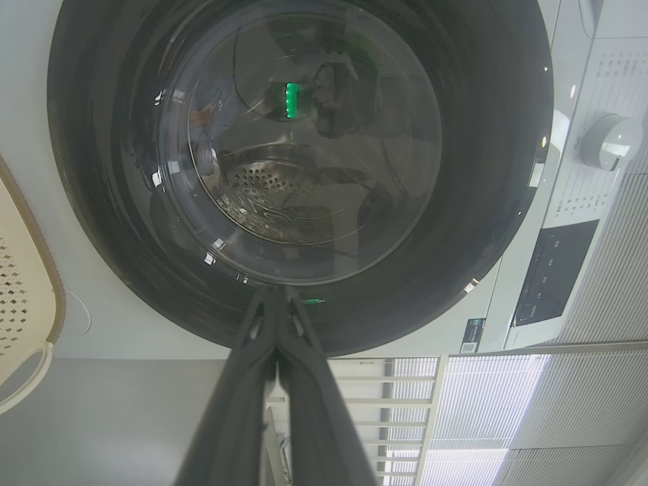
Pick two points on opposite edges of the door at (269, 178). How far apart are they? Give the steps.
Physical size ≈ 47.0 cm
Edges: (62, 178), (528, 178)
Size in the image = 528 - 62 = 466 px
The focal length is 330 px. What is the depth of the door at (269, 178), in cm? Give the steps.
Distance from the camera = focal length · physical size / size in the image = 330 · 47.0 / 466 = 33.3 cm
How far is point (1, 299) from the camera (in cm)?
42.7
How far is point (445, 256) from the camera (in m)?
0.365
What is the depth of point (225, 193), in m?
0.393
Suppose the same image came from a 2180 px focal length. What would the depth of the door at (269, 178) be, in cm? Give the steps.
Distance from the camera = focal length · physical size / size in the image = 2180 · 47.0 / 466 = 219.9 cm
